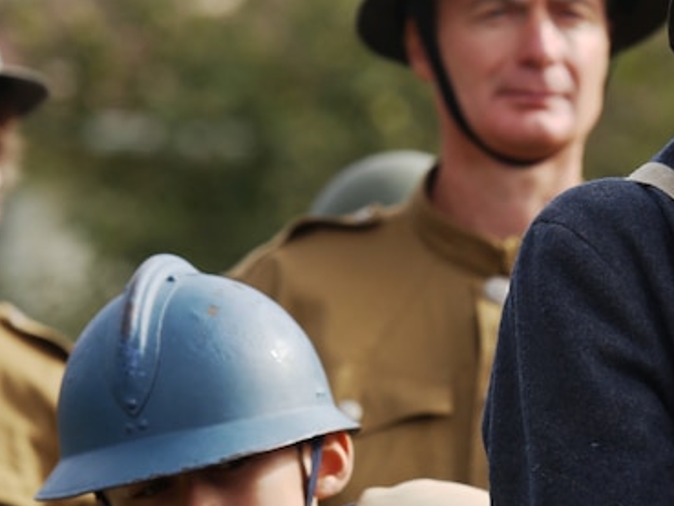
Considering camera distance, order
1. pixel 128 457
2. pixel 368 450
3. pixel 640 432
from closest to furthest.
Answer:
pixel 640 432 → pixel 128 457 → pixel 368 450

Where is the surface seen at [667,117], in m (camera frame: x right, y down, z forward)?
(3.27, -1.34, 23.87)

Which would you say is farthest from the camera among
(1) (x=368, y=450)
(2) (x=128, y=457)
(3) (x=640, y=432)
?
(1) (x=368, y=450)

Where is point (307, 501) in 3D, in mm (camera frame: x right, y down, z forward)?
(-57, 489, 4804)

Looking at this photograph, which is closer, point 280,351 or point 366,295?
point 280,351

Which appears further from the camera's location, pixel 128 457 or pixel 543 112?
pixel 543 112

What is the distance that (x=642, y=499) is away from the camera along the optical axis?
3427 mm

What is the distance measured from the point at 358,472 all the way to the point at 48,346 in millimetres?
1563

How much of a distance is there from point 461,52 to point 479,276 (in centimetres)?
65

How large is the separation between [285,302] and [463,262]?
501 millimetres

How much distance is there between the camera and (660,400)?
11.6 feet

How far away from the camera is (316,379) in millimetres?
4929

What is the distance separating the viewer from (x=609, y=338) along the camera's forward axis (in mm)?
3530

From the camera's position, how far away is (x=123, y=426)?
15.6 ft

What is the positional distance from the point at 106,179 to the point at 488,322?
2132 cm

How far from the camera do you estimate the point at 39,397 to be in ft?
24.1

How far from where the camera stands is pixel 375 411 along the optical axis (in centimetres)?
637

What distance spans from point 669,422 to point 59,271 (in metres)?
25.5

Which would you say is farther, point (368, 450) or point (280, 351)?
point (368, 450)

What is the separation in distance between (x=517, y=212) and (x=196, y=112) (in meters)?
20.9

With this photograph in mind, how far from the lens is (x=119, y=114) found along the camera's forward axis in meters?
27.7

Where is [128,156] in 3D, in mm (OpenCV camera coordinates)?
(-2340, -1092, 27485)

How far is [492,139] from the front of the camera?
21.8 feet
